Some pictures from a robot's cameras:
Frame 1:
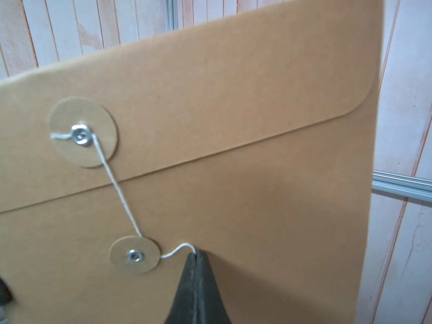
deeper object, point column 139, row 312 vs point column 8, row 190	Point column 139, row 312.
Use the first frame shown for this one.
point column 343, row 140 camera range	8.3 centimeters.
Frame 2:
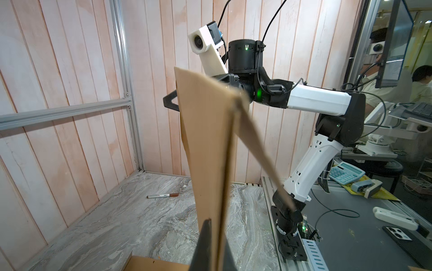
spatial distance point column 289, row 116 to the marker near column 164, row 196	68.1 centimeters.
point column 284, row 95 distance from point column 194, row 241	48.1 centimeters.
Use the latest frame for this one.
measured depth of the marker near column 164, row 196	67.5 centimeters.
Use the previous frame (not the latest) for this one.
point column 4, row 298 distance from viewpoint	8.3 centimeters.
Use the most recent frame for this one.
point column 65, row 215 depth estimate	54.6 centimeters.
